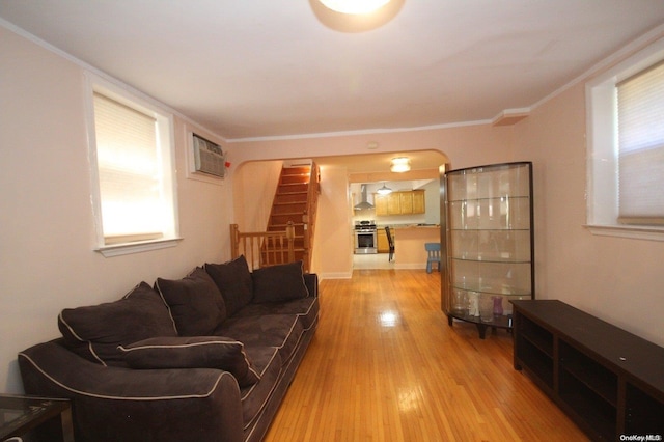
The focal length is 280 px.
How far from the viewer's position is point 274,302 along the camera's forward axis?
9.62 feet

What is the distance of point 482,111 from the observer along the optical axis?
3.05 metres

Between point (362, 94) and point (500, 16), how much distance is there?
3.79ft

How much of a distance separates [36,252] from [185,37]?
1.44 meters

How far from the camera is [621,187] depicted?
206 centimetres

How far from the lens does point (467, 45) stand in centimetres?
178

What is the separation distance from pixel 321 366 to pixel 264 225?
3.38 metres

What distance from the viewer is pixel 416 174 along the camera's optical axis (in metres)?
6.74

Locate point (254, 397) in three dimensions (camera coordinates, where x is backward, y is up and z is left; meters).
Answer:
(-1.45, -0.92, 0.40)

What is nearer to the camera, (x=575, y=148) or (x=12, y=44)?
(x=12, y=44)

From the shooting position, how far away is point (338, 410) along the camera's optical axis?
1943mm

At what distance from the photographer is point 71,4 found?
1.34m

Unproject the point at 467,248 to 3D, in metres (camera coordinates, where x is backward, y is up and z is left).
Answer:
(-3.32, -0.33, -1.62)

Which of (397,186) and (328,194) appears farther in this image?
(397,186)

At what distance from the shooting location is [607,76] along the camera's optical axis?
79.9 inches

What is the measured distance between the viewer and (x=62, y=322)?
4.62 feet

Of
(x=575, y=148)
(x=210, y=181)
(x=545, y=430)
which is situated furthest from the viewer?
(x=210, y=181)

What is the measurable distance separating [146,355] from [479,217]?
10.7 feet

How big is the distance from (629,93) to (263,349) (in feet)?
10.2

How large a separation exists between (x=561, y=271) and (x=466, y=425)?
1.72 meters

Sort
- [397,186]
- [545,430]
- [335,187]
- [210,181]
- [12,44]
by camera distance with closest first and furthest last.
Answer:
[12,44] → [545,430] → [210,181] → [335,187] → [397,186]

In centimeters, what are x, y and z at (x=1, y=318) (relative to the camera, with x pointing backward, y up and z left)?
(-134, -47, 159)
